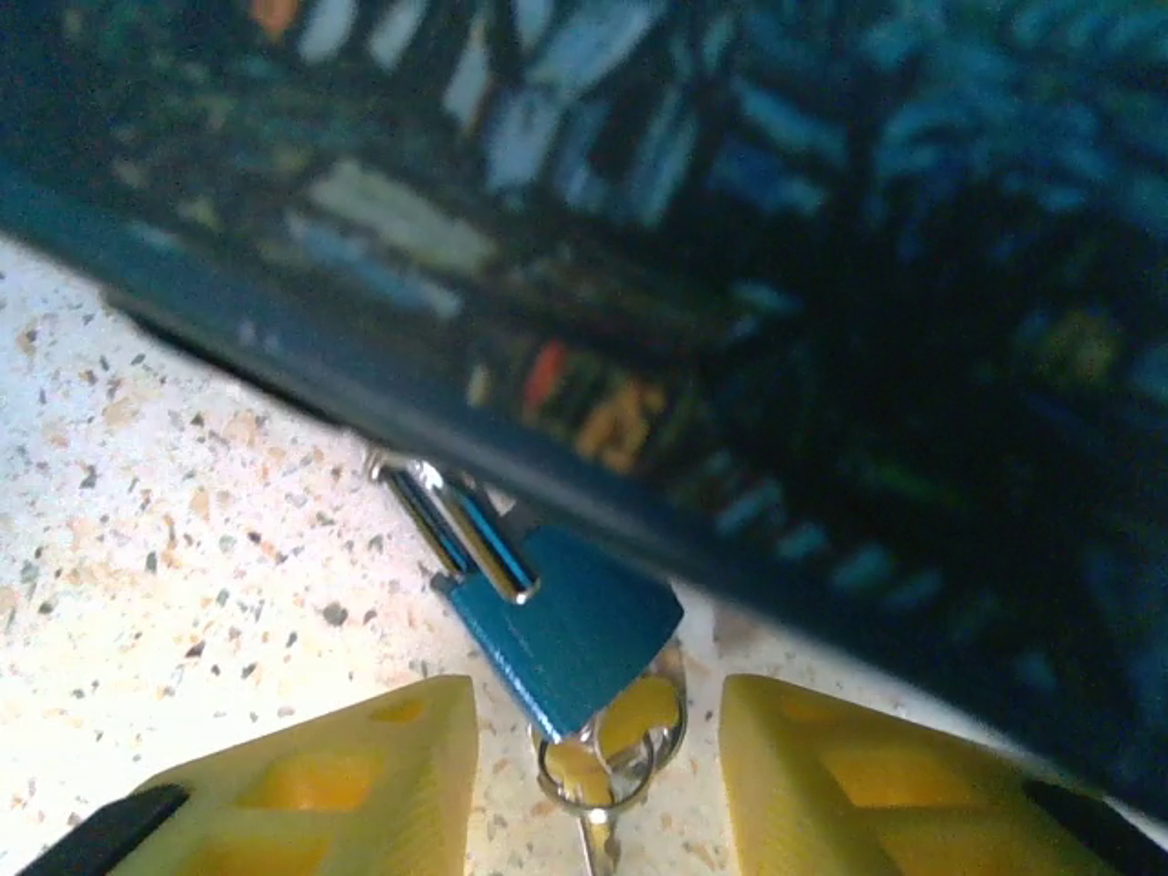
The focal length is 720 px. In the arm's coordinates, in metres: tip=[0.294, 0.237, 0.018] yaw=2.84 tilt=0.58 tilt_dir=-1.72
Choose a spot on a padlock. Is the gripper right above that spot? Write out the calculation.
Padlock: pixel (568, 630)
Where the gripper would land: (597, 710)
Error right in the picture ≈ -0.004 m
Error up in the picture ≈ 0.011 m
Picture right, in the arm's axes = (cos(yaw), sin(yaw)) = (cos(2.84), sin(2.84)) = (-0.955, 0.297)
Picture up, in the arm's axes = (-sin(yaw), cos(yaw)) = (-0.297, -0.955)
Move = error right · picture right + error up · picture up = -0.004 · (-0.955, 0.297) + 0.011 · (-0.297, -0.955) = (0.001, -0.012) m
Target = tip + move = (0.294, 0.237) + (0.001, -0.012) = (0.295, 0.225) m
Distance to move = √(0.001² + (-0.012)²) = 0.012 m
Lined up (within 0.02 m)? 0.012 < 0.02, so yes
